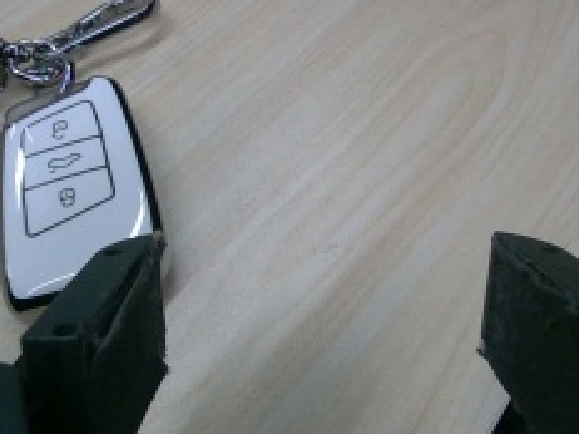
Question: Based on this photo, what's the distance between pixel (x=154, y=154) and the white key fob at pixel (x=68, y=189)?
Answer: About 1.2 in.

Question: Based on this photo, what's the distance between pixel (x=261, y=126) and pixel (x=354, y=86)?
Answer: About 1.4 in.

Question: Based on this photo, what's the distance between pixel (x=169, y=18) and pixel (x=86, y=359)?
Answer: About 6.1 in.

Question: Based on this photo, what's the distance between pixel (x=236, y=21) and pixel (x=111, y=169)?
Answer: About 3.2 in.

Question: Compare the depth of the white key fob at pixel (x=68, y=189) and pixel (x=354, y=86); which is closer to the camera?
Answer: The white key fob at pixel (x=68, y=189).

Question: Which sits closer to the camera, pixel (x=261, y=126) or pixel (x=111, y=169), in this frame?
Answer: Pixel (x=111, y=169).

